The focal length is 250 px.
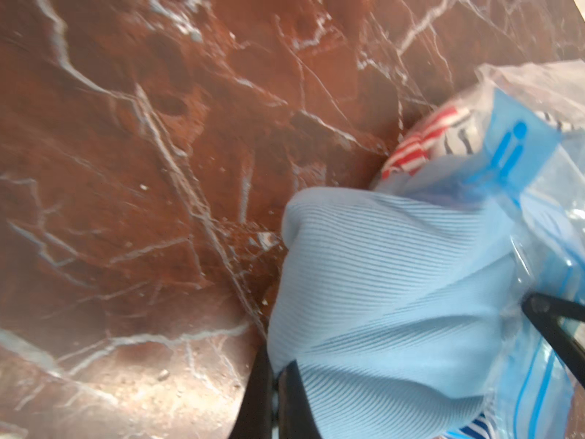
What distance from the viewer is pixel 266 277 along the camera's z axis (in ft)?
0.45

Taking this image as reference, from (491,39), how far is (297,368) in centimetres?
30.0

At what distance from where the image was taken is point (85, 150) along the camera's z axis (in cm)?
9.8

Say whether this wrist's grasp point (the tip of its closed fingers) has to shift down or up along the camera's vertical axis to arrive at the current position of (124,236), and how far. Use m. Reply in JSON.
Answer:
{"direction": "up", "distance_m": 0.043}

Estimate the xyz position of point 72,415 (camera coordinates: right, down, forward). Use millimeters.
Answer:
(-95, 79, 99)

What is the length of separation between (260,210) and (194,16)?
0.313ft

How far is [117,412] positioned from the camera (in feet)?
0.35

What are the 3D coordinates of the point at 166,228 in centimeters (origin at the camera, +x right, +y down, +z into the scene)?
(-6.1, 0.4, 11.4)

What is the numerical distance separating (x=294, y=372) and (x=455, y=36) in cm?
25.9

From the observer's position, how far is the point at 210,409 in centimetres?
12.6

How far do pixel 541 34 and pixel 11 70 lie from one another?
0.42m

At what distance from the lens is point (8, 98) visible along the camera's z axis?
86mm

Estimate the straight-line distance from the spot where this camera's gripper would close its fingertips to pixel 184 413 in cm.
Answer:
6.7

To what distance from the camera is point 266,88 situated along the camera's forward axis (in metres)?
0.14

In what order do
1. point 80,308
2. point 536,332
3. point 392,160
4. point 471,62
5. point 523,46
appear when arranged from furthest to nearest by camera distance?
1. point 523,46
2. point 471,62
3. point 536,332
4. point 392,160
5. point 80,308

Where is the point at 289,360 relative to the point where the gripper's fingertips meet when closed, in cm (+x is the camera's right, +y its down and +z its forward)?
(0.6, -0.5, -1.1)

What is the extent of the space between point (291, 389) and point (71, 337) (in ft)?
0.32

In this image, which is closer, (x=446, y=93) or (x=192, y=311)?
(x=192, y=311)

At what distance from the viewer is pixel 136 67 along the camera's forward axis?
10.6cm

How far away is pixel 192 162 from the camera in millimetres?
118

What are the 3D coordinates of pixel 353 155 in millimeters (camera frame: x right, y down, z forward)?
(39, -39, 164)

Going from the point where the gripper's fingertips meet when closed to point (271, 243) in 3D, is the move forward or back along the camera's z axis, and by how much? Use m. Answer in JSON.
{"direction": "forward", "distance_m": 0.044}

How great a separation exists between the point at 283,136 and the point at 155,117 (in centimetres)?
6.6

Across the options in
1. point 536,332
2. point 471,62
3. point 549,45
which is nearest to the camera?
point 536,332

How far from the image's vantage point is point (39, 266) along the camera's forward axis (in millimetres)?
92

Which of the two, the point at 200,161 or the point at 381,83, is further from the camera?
the point at 381,83

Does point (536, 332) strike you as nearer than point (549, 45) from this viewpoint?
Yes
